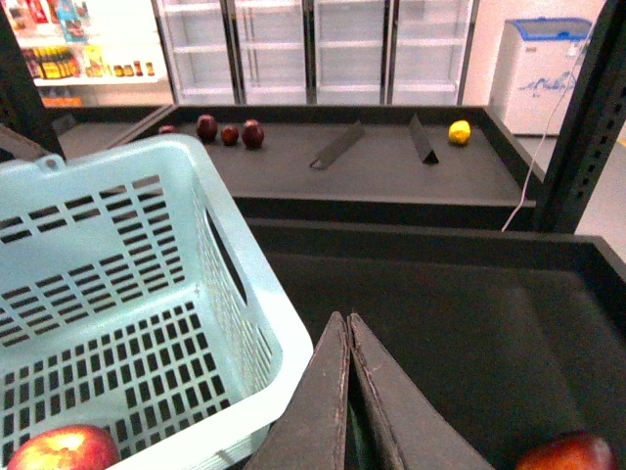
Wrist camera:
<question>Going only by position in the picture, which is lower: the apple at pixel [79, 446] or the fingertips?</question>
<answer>the apple at pixel [79, 446]</answer>
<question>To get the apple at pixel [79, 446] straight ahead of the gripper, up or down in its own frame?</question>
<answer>down</answer>
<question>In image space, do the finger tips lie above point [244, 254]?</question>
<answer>no</answer>
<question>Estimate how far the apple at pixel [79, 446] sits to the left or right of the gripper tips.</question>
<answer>left by 0.193 m</answer>
